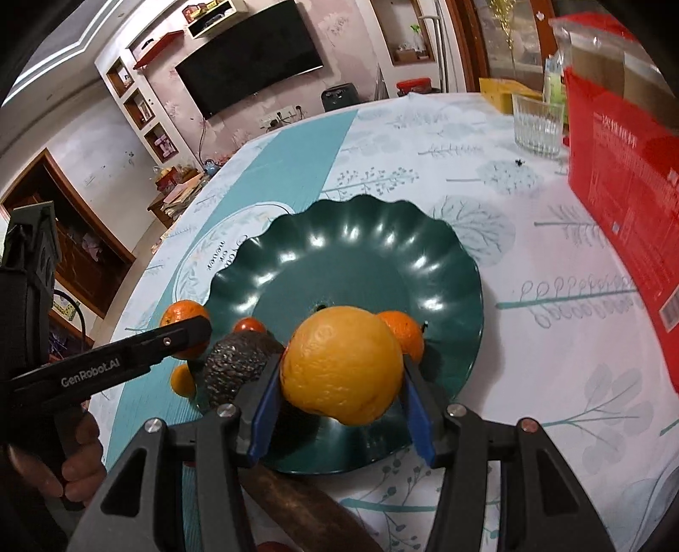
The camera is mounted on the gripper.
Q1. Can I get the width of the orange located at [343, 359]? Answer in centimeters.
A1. 4.8 cm

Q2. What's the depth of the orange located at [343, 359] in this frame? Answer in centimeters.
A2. 9.2 cm

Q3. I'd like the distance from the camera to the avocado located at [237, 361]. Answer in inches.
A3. 5.3 in

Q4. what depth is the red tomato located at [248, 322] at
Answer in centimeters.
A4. 19.2 cm

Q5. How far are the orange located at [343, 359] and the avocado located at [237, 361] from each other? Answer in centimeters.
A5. 7.6 cm

